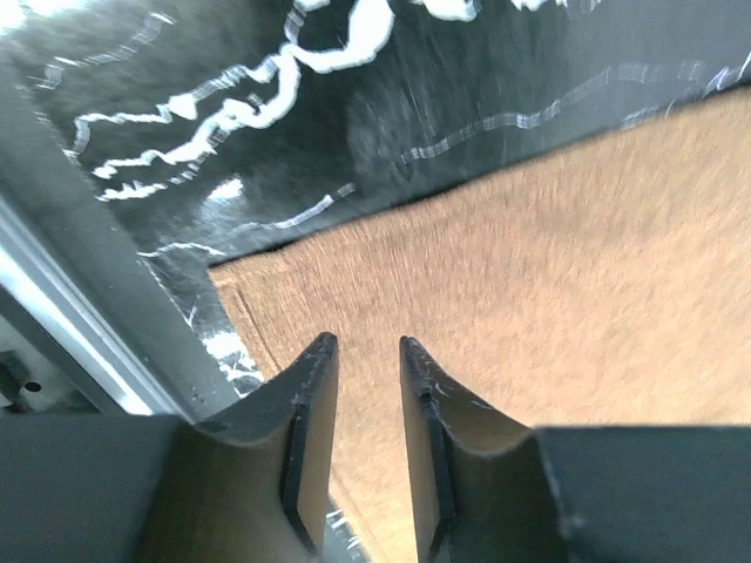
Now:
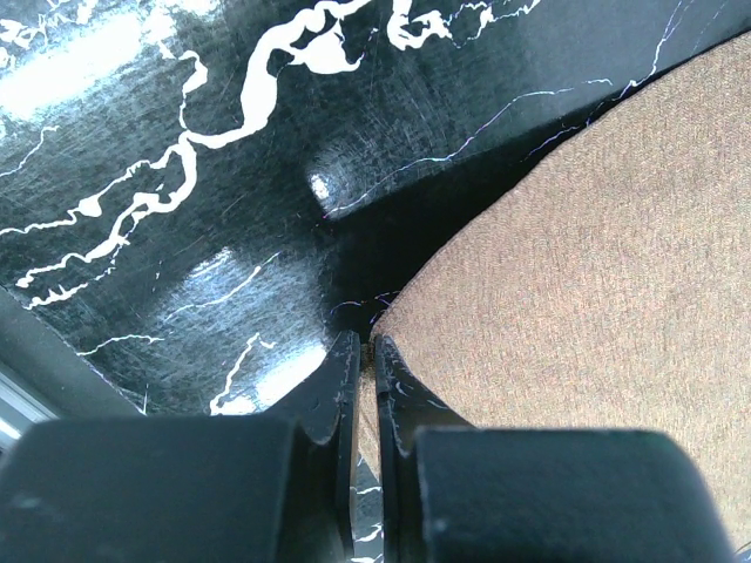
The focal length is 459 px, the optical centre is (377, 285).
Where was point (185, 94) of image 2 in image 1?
[297, 4]
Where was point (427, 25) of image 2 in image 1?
out of view
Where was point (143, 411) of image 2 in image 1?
[189, 322]
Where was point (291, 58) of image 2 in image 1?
out of view
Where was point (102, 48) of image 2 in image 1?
out of view
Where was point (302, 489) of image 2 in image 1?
on the gripper
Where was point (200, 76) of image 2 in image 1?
out of view
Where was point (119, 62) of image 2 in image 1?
out of view
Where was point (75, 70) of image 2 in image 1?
out of view
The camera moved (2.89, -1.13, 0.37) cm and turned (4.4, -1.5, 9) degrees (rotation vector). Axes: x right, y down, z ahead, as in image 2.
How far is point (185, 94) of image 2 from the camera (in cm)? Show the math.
Same point in image 1: (297, 4)
Lens distortion: small
Corrected for the turn = (297, 4) rotated by (-4.4, 1.5, -9) degrees = (274, 66)
Parallax in x = 274 - 185 = 89 px
Pixels from centre = 274 - 377 = -103 px
Depth = (focal length * move right - pixels from centre * move ahead) / parallax = (459 * 2.89 - (-103) * 0.37) / 89 = (1326.51 - (-38.11)) / 89 = 1364.62 / 89 = 15.3 cm
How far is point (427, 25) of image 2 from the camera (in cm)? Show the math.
Same point in image 1: out of view, so can't triangulate
Estimated depth ≈ 16.1 cm
